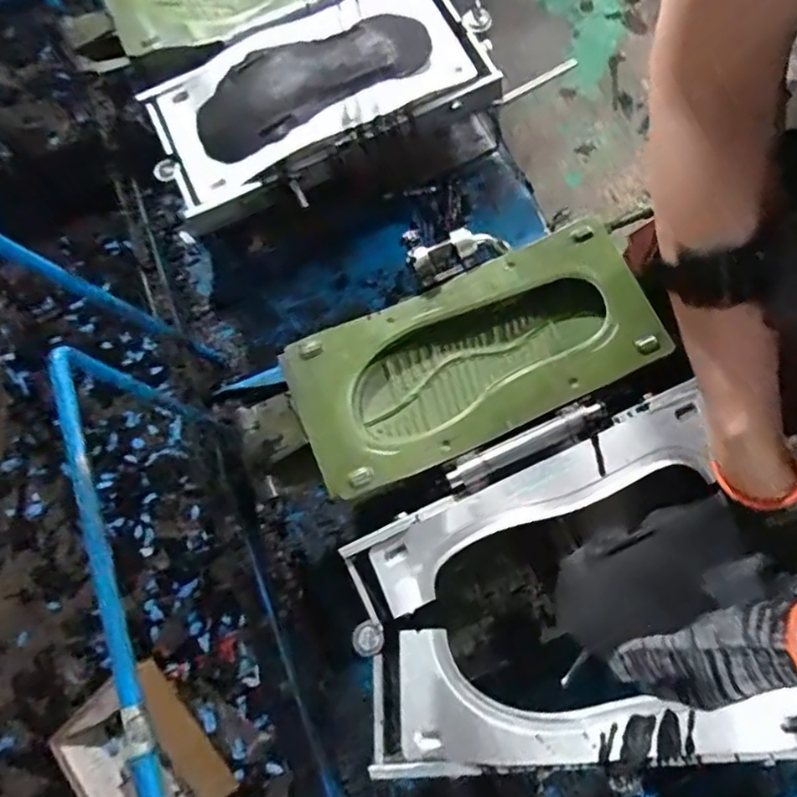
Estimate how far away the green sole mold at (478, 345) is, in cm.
61.9
